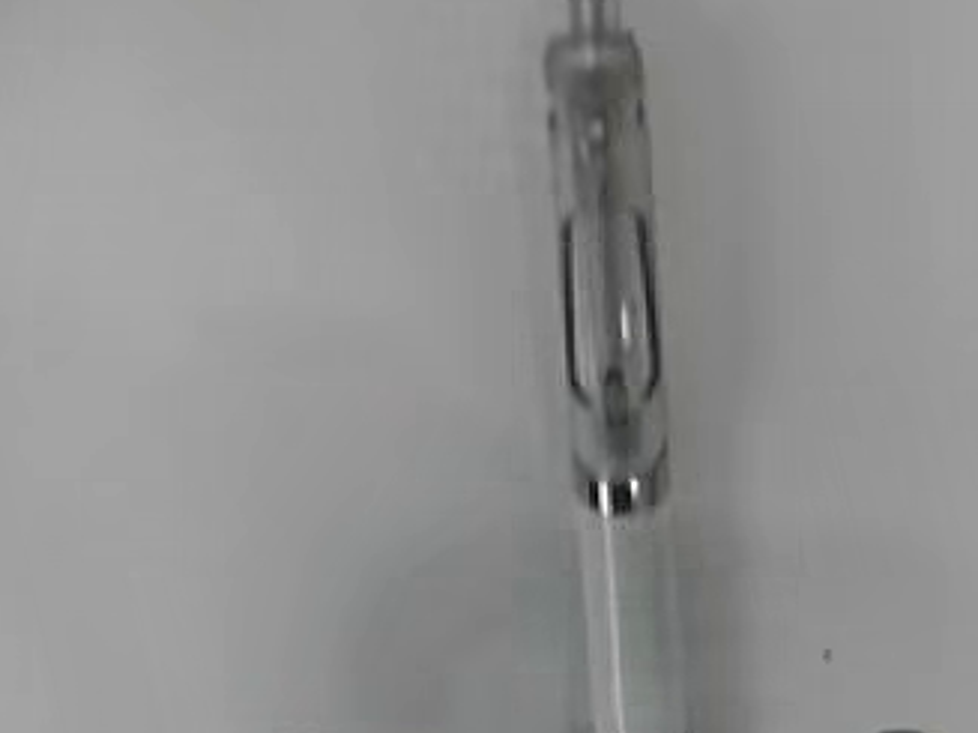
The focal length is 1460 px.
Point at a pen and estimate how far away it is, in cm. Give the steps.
Location: (596, 124)
Endpoints: (583, 544), (672, 538)
Size in the image = sqrt((672 - 583)^2 + (544 - 538)^2) = 89 px
True size: about 1.1 cm
Distance from the camera = focal length * true size / size in the image = 1460 * 1.1 / 89 = 18.0 cm
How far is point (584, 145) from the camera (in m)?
0.167
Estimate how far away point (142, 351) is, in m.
0.178
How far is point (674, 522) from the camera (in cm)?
18.1
